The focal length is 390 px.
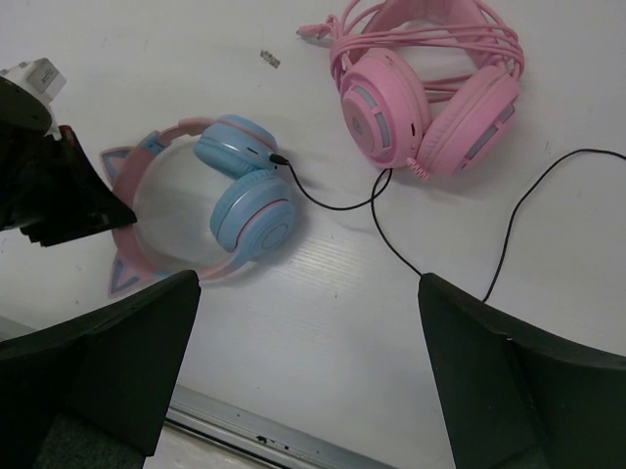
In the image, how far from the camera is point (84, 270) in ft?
1.478

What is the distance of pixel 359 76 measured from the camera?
327 millimetres

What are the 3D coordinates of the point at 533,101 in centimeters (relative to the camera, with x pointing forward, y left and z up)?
(39.0, -21.7, 13.4)

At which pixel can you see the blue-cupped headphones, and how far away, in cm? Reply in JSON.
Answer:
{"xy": [240, 195], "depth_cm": 34.6}

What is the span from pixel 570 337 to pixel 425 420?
0.502 ft

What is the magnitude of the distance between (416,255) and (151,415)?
1.021ft

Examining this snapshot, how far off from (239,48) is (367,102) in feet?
0.757

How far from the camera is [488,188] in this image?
38.3 centimetres

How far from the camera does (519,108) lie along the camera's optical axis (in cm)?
39.1

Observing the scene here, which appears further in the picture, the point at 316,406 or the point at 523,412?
the point at 316,406

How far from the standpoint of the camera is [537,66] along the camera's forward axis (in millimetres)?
396

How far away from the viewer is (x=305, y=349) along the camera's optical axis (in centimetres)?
38.8

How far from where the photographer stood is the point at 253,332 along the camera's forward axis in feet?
1.313

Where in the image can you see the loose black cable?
(333,207)

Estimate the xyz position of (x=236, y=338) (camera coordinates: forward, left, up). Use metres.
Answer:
(0.402, 0.090, -0.112)

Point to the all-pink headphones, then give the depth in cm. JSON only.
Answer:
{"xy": [421, 88], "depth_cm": 31.1}

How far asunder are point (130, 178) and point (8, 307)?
0.744 feet

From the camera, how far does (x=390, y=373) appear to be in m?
0.369

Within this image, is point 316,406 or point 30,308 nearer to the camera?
point 316,406

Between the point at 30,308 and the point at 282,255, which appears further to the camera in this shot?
the point at 30,308
